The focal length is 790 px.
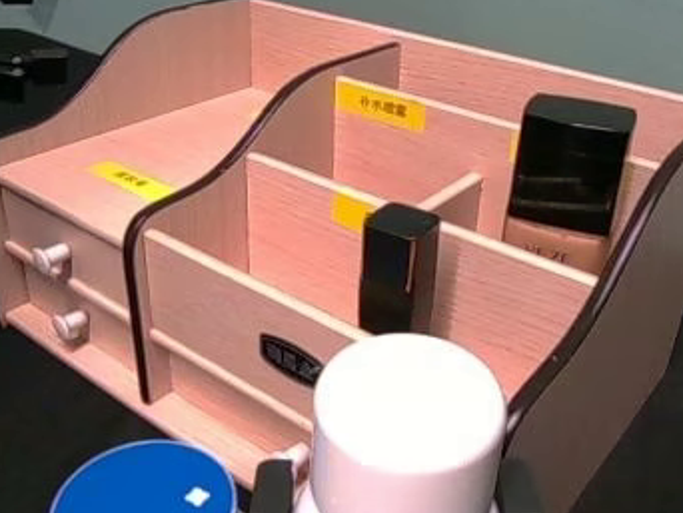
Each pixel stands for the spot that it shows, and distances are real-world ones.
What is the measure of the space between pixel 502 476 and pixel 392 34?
0.965ft

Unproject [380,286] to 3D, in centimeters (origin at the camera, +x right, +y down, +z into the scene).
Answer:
(1.3, 1.0, 25.5)

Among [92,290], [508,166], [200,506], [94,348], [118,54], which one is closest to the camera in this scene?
[200,506]

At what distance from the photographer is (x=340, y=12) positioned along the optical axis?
605 mm

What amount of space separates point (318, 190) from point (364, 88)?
6.9 centimetres

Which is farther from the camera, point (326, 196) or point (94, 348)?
point (94, 348)

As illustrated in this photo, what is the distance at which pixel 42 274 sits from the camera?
0.353 meters

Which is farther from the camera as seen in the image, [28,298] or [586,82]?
[28,298]

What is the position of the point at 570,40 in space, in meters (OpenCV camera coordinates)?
(0.146, -0.138, 0.496)

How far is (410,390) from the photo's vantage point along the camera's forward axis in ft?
0.457

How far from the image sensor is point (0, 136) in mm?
367

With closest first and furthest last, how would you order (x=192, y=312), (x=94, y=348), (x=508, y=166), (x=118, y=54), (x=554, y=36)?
(x=192, y=312) → (x=508, y=166) → (x=94, y=348) → (x=118, y=54) → (x=554, y=36)

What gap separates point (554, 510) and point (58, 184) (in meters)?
0.248

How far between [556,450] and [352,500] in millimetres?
140

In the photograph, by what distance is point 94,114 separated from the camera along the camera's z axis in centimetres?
39.9

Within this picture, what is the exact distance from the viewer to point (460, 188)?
32.3cm

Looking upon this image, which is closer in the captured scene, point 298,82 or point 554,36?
point 298,82

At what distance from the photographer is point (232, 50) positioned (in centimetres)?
45.6

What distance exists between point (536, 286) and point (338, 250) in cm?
8.7

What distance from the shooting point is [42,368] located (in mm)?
371

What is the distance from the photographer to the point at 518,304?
27.3 centimetres

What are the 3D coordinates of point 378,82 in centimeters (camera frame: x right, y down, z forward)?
(1.9, -8.7, 39.3)

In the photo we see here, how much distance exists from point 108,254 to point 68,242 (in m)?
0.030
